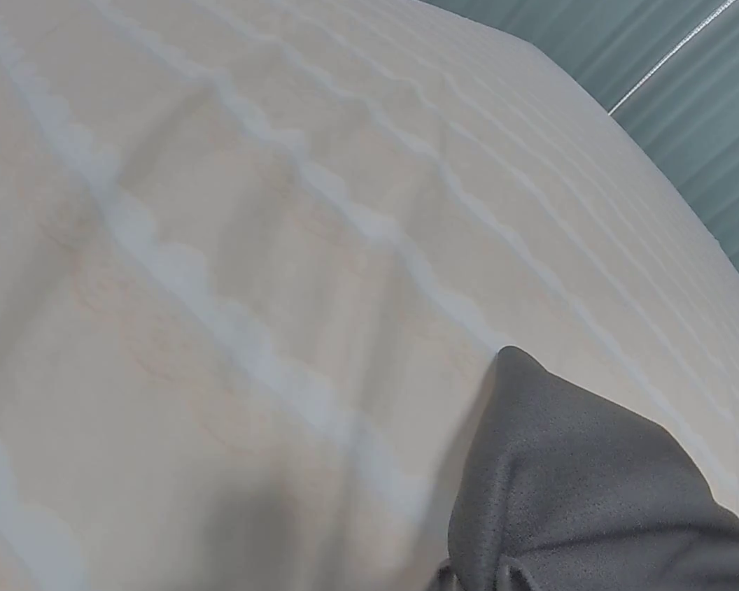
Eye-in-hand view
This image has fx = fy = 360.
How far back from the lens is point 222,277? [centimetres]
11.9 cm
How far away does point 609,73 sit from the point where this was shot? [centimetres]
110.8 cm
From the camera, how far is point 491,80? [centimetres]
41.0 cm
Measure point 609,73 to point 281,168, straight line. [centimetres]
153.4 cm
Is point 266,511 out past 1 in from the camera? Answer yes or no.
yes
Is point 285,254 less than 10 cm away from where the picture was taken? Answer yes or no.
no
